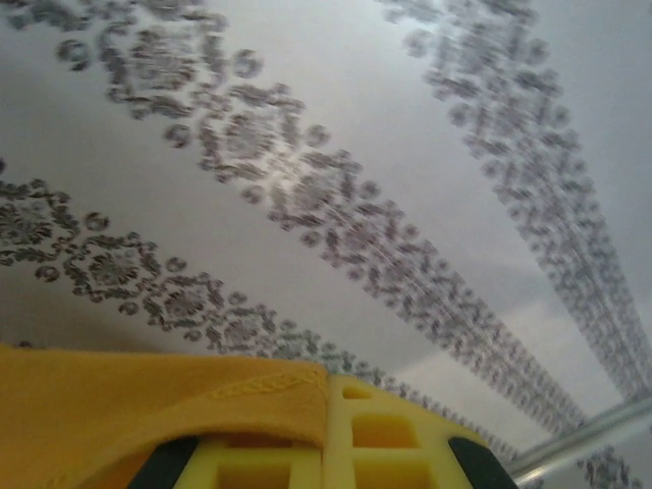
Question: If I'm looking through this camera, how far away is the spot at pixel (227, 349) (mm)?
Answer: It's roughly 361 millimetres from the lens.

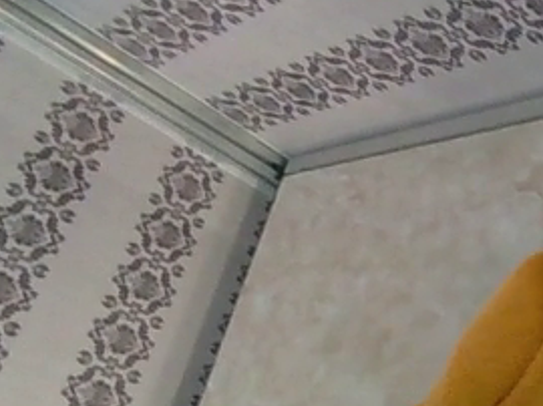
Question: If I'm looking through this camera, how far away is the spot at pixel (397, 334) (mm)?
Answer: It's roughly 615 millimetres from the lens.

